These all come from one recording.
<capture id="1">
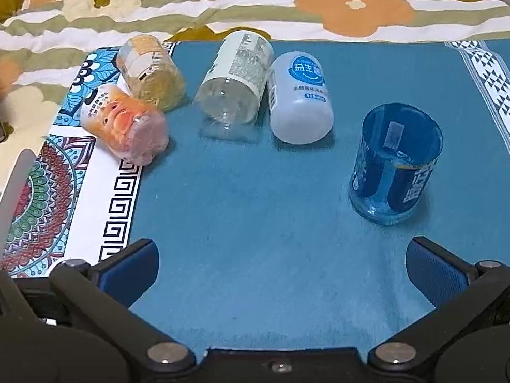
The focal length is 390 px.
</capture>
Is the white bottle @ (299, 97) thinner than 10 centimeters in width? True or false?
true

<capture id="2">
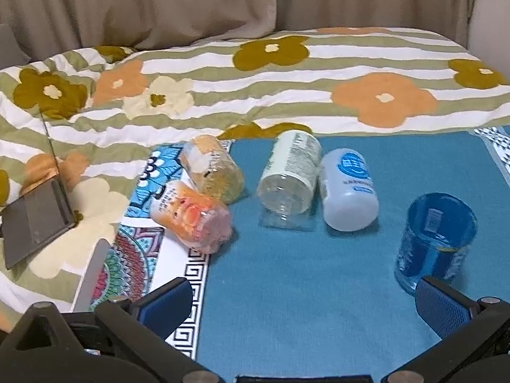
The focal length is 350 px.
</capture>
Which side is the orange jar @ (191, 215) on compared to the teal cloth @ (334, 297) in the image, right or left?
left

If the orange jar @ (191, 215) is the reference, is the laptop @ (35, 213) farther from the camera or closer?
farther

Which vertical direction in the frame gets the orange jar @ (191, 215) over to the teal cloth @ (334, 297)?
down

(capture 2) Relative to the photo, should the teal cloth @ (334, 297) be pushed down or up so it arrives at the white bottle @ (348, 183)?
up

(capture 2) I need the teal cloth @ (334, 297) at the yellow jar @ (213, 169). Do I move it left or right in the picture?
left

